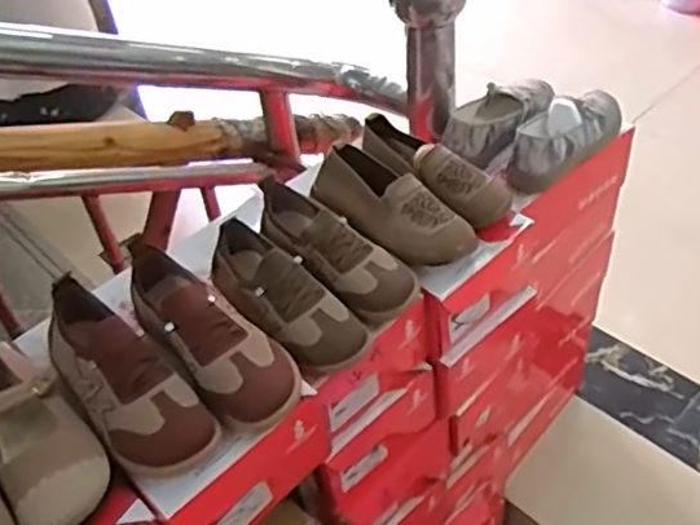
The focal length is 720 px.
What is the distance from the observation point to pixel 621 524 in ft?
4.490

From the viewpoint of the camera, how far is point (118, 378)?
0.675 metres

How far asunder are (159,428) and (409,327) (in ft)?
1.039

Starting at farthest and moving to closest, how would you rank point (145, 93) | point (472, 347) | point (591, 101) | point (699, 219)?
point (145, 93), point (699, 219), point (591, 101), point (472, 347)

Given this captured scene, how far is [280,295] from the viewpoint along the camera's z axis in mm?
787

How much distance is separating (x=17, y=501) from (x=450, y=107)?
791 millimetres

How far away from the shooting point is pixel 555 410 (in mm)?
1527

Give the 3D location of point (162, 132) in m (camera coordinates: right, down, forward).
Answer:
(-0.291, -0.202, 1.116)

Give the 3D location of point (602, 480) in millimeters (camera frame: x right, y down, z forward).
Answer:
(496, 429, 1416)

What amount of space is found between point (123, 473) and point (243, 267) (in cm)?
28.1

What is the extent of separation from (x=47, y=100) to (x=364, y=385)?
2165mm

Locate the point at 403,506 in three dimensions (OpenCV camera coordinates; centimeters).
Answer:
(7.5, 34.6, 102.1)

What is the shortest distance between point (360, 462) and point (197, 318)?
1.078 ft

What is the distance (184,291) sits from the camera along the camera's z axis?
697mm

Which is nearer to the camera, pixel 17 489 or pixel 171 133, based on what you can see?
pixel 17 489

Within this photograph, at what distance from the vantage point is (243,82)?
3.685 ft

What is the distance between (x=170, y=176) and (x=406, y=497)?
60.1 cm

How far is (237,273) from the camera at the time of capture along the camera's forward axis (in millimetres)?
828

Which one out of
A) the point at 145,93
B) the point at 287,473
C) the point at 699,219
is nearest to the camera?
the point at 287,473

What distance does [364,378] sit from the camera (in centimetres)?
83.4

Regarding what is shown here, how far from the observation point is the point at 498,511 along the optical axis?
4.519 ft

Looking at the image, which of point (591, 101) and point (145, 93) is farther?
point (145, 93)

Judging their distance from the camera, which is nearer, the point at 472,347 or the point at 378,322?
the point at 378,322
